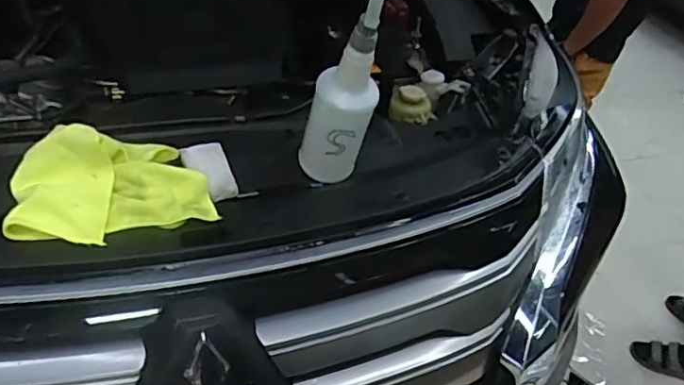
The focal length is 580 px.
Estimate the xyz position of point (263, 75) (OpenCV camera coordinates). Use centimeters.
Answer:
(-14.5, -21.4, 110.1)

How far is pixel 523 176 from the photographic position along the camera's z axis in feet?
2.99

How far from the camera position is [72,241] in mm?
682

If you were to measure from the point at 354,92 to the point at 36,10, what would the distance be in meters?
1.06

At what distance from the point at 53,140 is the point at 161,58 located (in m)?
0.37

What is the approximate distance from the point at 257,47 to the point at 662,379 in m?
1.65

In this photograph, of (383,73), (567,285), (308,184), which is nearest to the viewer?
(308,184)

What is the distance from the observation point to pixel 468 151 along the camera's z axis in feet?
2.87

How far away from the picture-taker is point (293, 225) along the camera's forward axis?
765mm

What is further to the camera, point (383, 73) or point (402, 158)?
point (383, 73)

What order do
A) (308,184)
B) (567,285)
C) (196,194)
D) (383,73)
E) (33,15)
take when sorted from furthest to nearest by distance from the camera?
1. (33,15)
2. (383,73)
3. (567,285)
4. (308,184)
5. (196,194)

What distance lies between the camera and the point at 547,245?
948 millimetres

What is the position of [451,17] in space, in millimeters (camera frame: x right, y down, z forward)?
(245, -389, 1344)

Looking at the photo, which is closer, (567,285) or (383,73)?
(567,285)

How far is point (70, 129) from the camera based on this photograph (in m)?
0.72

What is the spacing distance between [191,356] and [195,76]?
0.57m

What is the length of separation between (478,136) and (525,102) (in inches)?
6.03

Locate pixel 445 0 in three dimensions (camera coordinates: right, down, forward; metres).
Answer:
(0.238, -0.438, 1.382)

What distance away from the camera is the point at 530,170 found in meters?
0.92

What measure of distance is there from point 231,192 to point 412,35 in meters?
0.63

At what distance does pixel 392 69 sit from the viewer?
119.8cm

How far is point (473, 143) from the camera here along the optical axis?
897mm

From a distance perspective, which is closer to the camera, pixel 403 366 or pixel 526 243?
pixel 403 366
